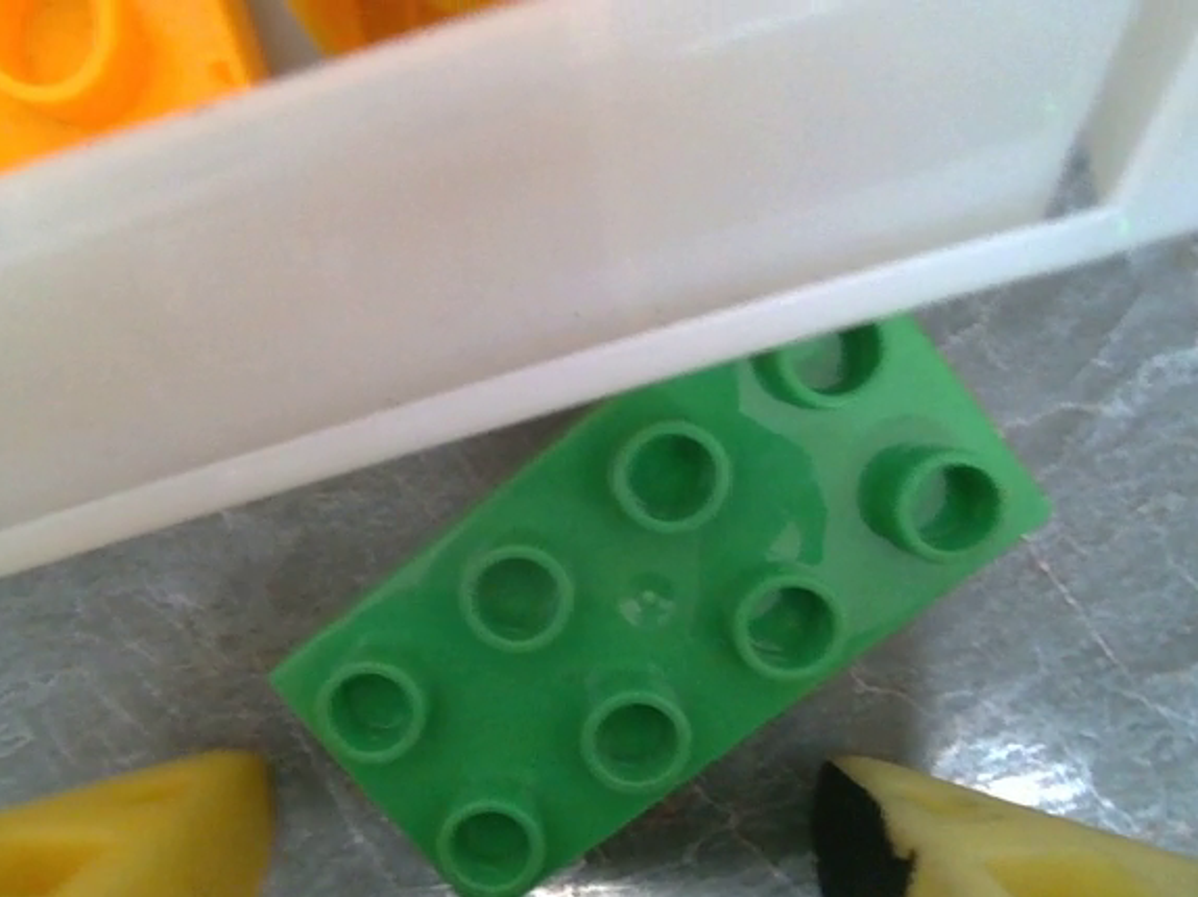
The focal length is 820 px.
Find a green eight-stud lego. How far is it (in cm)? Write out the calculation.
Position in the image: (658, 624)
Edges: (367, 793), (950, 371)
Size in pixels = √((950 − 367)² + (793 − 371)²) = 720 px
Real size ≈ 6.4 cm
Distance = focal length × real size ÷ size in pixels = 820 × 6.4 ÷ 720 = 7.3 cm
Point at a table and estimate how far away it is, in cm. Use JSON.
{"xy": [1115, 689], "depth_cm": 9.1}
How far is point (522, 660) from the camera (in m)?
0.073
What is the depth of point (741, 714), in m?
0.073
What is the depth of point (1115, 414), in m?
0.086
